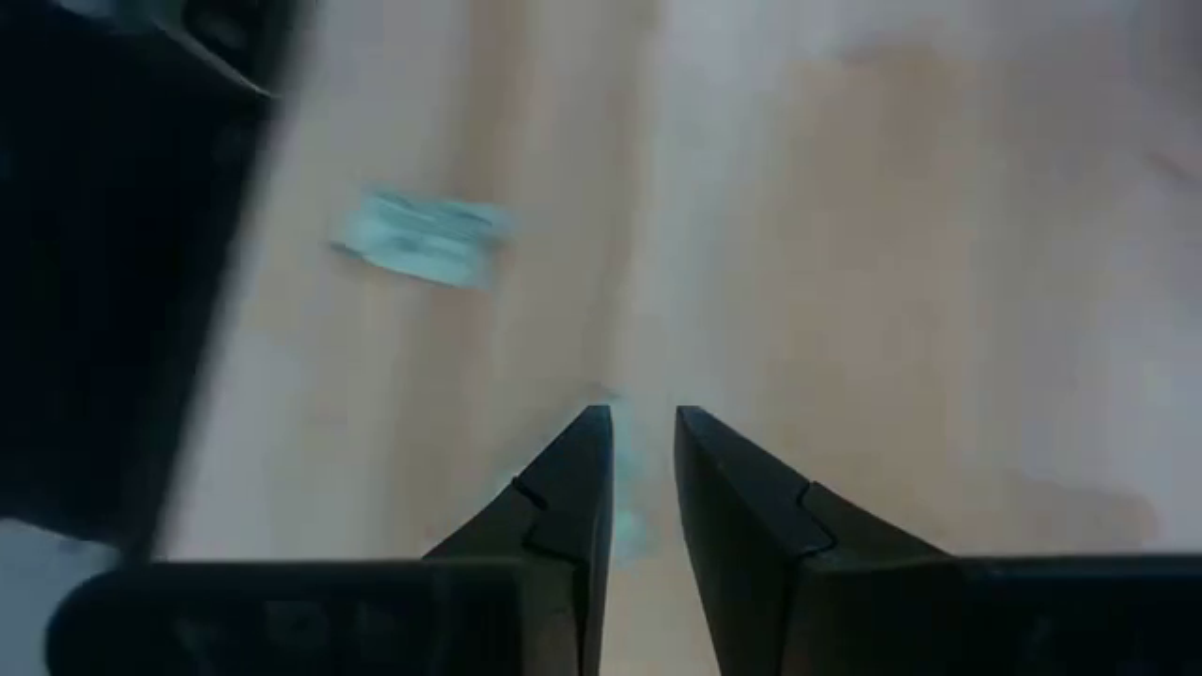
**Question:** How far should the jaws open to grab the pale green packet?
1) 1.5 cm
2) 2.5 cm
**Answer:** 2) 2.5 cm

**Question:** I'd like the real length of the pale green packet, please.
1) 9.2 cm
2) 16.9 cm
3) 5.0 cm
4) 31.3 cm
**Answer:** 3) 5.0 cm

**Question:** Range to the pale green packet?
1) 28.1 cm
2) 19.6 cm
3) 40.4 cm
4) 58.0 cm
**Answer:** 2) 19.6 cm

